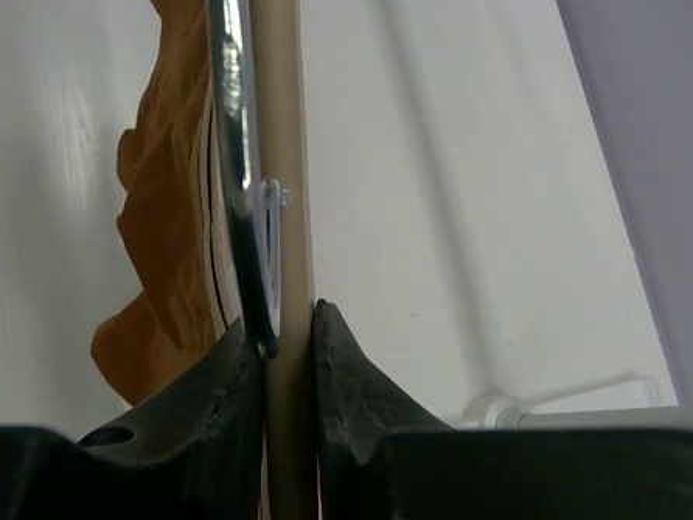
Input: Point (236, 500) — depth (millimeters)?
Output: roughly 85 mm
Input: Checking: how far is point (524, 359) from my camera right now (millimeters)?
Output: roughly 553 mm
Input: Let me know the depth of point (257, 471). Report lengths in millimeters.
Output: roughly 109 mm
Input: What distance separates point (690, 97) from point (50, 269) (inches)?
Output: roughly 22.6 in
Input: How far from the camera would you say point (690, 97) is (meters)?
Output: roughly 0.583 m
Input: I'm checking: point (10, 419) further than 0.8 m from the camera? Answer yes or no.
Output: no
